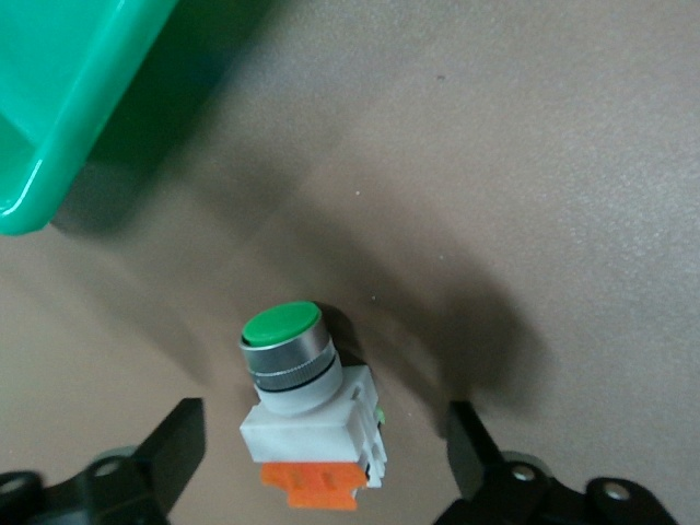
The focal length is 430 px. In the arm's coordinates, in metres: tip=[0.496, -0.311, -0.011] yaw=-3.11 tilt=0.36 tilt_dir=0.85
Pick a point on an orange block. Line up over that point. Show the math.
Orange block: at (318, 483)
Spot straight below the gripper: (326, 427)
Offset right in the picture ≈ 0.008 m
Offset up in the picture ≈ 0.007 m (measured in the arm's xy plane; from this camera angle, the point appears below the landing spot)
Picture right, in the arm's axes = (cos(yaw), sin(yaw)) = (cos(-3.11), sin(-3.11)) = (-1.000, -0.032)
Picture up, in the arm's axes = (-sin(yaw), cos(yaw)) = (0.032, -1.000)
Move = offset right * picture right + offset up * picture up = 0.008 * (-1.000, -0.032) + 0.007 * (0.032, -1.000) = (-0.008, -0.007) m
Goal = tip + move = (0.496, -0.311) + (-0.008, -0.007) = (0.488, -0.318) m
Length of the move = sqrt((-0.008)^2 + (-0.007)^2) = 0.011 m
Lined up before moving (within 0.02 m)? 0.011 < 0.02, so yes
